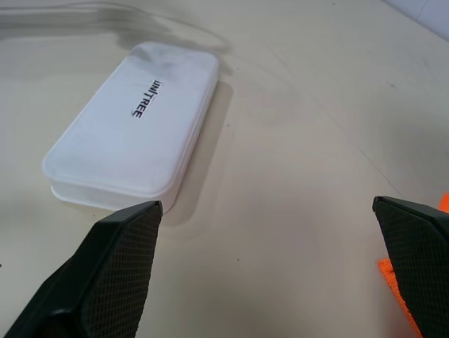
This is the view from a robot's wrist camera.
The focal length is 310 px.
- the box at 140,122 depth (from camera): 0.214 m
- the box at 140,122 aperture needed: 0.080 m
